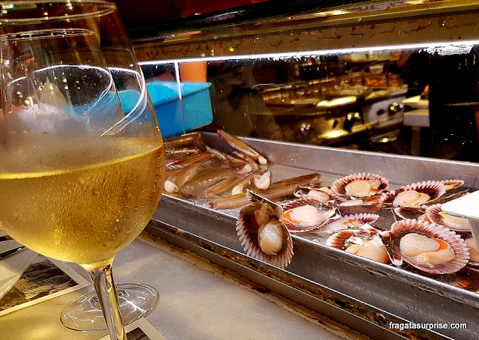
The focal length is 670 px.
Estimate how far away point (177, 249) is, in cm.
66.3
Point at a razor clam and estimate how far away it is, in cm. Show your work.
Location: (269, 192)
Endpoints: (210, 206), (319, 176)
Span in pixels = √((319 - 210)² + (206 - 176)²) = 113 px
Real span ≈ 12.7 cm
Depth = focal length · real span / span in pixels = 670 · 12.7 / 113 = 75.3 cm
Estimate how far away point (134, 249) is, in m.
0.67
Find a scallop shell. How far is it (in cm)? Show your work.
Location: (429, 233)
Endpoints: (381, 234), (468, 256)
Span in pixels = √((468 - 381)² + (256 - 234)²) = 90 px
Real span ≈ 7.4 cm
Depth = focal length · real span / span in pixels = 670 · 7.4 / 90 = 55.1 cm
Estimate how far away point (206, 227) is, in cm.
63.7
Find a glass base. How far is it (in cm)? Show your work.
Location: (93, 311)
Endpoints: (61, 320), (159, 294)
Span in pixels = √((159 - 61)² + (320 - 294)²) = 101 px
Real span ≈ 8.3 cm
Depth = focal length · real span / span in pixels = 670 · 8.3 / 101 = 55.1 cm
